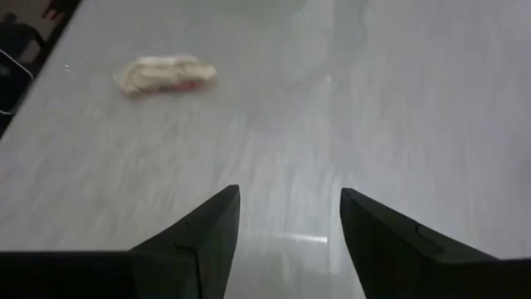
Query: Width of the cream twisted candy at column 172, row 71 please. (in cm) Just the number.
Result: 2.5
Query: What is the true length of the cream twisted candy at column 172, row 71, not its size in pixels? (in cm) Just the number.
Result: 8.3
